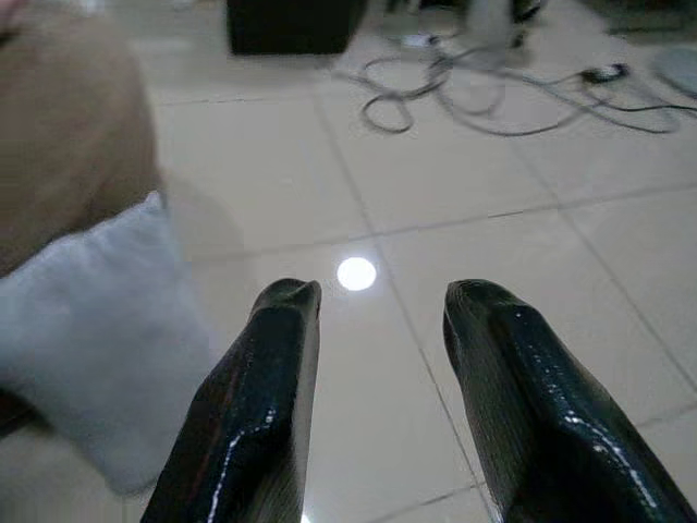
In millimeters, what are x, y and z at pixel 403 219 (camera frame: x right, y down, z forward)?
(131, -89, 1050)

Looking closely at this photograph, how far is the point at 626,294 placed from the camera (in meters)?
1.00

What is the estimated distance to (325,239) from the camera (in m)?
0.99

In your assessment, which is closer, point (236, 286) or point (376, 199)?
point (236, 286)

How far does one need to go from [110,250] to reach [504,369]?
528mm

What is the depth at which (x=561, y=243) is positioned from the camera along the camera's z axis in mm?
1070

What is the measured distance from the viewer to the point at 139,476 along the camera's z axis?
0.60 metres

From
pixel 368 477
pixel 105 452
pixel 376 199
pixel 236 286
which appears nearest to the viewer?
pixel 105 452

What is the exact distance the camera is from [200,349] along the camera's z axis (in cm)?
61.8

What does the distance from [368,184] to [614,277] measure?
2.025 feet

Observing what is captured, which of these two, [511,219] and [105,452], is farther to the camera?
[511,219]

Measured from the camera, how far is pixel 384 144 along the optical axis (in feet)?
3.95

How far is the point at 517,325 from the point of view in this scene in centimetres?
7.0

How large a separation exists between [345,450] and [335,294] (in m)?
0.30

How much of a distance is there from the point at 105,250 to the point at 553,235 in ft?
3.19

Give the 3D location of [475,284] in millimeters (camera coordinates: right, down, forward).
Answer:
(26, 6, 92)

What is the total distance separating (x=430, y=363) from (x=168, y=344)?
1.623ft

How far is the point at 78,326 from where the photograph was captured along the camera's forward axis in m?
0.48

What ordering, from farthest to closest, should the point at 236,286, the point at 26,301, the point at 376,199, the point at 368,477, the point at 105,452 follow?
the point at 376,199 → the point at 236,286 → the point at 368,477 → the point at 105,452 → the point at 26,301

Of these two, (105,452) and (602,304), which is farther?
(602,304)

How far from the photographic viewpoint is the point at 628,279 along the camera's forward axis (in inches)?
40.67

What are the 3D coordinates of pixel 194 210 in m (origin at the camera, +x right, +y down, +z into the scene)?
(-0.339, -0.102, 0.980)

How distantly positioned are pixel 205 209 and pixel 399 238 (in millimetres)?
439
